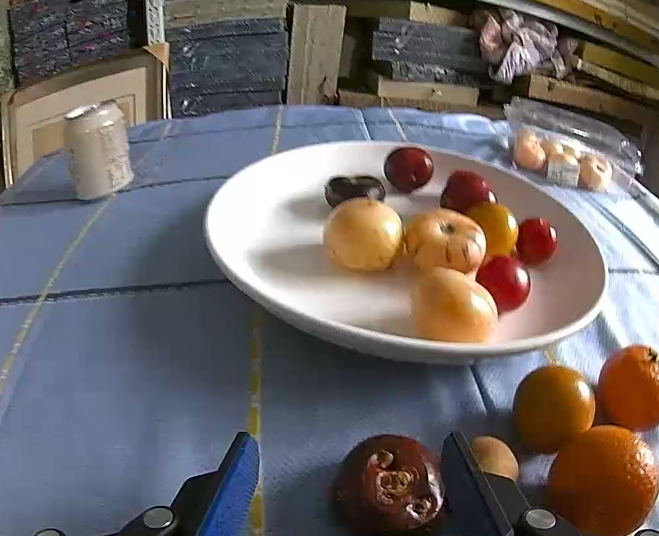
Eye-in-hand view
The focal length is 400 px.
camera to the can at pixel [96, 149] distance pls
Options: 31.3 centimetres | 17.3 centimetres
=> 31.3 centimetres
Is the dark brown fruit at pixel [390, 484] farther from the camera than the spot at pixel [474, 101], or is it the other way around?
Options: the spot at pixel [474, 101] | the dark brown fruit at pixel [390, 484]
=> the spot at pixel [474, 101]
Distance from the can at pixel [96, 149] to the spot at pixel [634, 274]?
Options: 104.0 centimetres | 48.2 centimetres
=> 48.2 centimetres
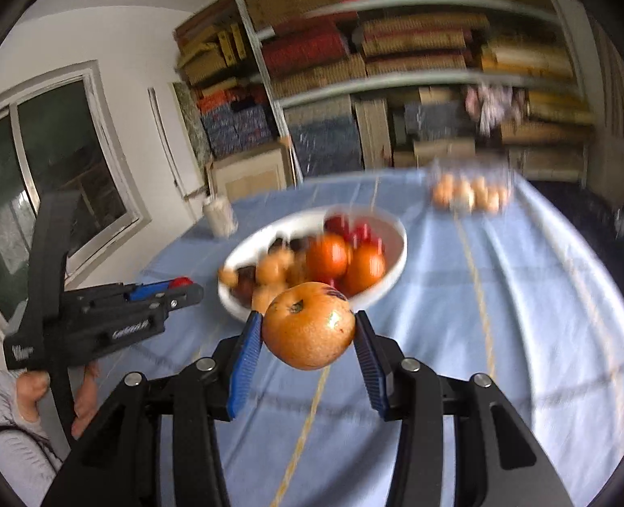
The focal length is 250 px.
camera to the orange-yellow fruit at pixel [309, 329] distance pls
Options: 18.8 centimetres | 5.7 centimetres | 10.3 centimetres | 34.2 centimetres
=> 10.3 centimetres
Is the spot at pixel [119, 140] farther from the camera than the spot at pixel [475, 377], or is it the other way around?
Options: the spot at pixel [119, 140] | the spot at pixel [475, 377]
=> the spot at pixel [119, 140]
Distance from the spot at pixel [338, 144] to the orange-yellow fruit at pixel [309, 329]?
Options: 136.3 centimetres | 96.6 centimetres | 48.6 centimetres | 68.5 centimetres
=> 136.3 centimetres
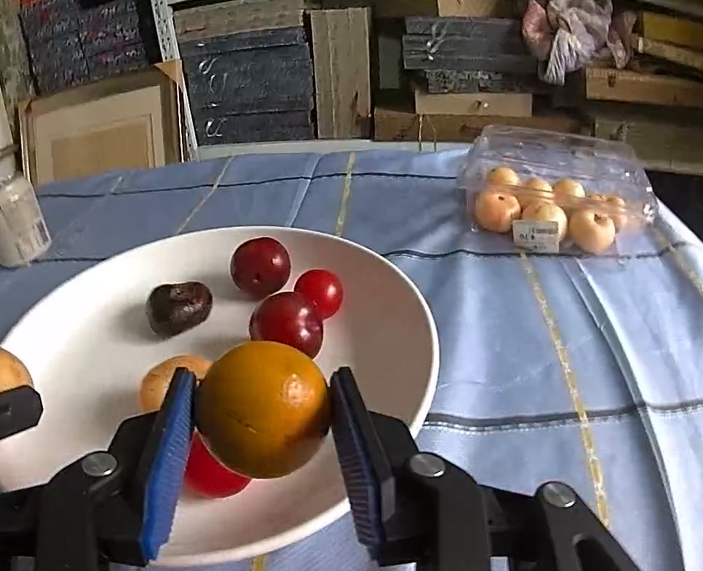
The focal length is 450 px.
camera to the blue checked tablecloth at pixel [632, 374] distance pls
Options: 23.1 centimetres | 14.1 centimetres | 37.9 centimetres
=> 23.1 centimetres
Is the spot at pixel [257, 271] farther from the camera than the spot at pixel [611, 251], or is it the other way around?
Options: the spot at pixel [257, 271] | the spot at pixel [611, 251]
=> the spot at pixel [611, 251]
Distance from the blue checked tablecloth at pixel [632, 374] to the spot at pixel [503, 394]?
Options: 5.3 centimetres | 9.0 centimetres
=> 9.0 centimetres
